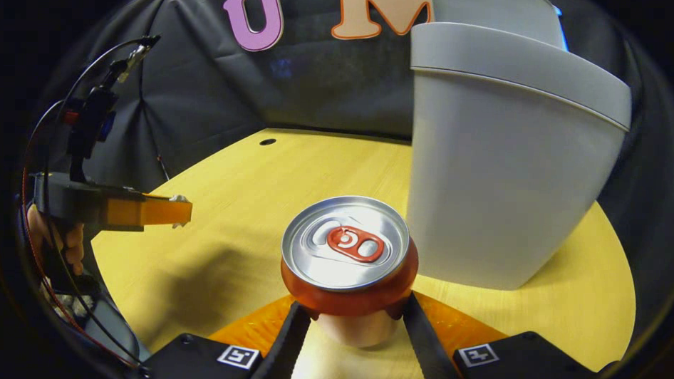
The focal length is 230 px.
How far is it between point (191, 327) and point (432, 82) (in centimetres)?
38.7

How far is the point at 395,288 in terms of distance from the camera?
0.297 ft

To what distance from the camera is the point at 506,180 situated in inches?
5.83

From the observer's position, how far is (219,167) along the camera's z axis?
0.563m

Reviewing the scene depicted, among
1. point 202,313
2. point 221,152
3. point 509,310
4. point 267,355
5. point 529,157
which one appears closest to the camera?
point 267,355

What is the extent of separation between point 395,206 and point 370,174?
0.118 m

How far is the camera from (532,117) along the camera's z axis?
10.8cm

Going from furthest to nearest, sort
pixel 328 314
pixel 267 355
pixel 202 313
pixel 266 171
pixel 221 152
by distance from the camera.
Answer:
pixel 221 152, pixel 266 171, pixel 202 313, pixel 328 314, pixel 267 355

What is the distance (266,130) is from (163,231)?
1.786 feet

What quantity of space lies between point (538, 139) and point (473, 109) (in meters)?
0.058

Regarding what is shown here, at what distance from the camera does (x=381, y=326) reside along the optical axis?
10.6 centimetres

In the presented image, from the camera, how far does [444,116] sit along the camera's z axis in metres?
0.155

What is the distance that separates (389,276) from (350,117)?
591mm

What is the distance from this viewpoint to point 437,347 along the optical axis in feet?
0.226

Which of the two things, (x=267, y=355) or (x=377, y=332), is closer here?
(x=267, y=355)

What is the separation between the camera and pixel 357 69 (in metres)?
0.499

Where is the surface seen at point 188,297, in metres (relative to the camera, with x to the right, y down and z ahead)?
(-0.210, 0.161, 0.229)

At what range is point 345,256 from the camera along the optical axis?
93mm

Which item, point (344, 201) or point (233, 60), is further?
point (233, 60)

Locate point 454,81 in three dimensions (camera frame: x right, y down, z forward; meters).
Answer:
(0.082, -0.090, 0.131)

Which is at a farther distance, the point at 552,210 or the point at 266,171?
the point at 266,171

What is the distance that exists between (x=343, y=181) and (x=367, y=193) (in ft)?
0.216

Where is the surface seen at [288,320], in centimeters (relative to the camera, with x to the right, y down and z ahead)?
(-2.8, 7.8, 10.1)
